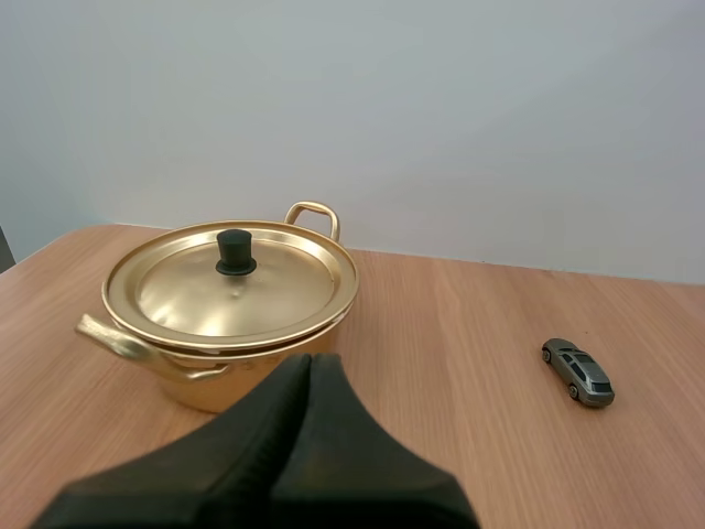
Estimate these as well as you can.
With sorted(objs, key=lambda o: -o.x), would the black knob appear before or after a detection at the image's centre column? After
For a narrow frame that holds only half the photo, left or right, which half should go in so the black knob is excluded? Right
